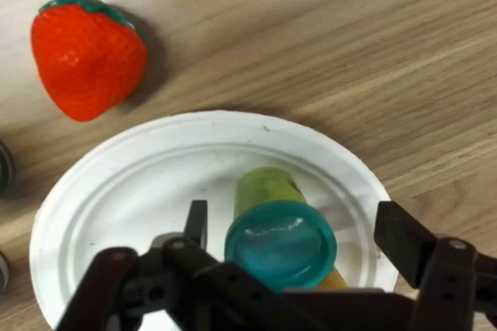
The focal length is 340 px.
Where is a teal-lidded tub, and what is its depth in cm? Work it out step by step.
Position in the image: (280, 243)
Edge pixels: (227, 232), (330, 226)
Size in the image = √((330 - 227)² + (232 - 226)²) = 103 px
True size ≈ 4.4 cm
Depth = focal length · true size / size in the image = 340 · 4.4 / 103 = 14.5 cm
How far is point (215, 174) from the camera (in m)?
0.189
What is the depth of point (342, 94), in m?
0.181
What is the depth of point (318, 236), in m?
0.150
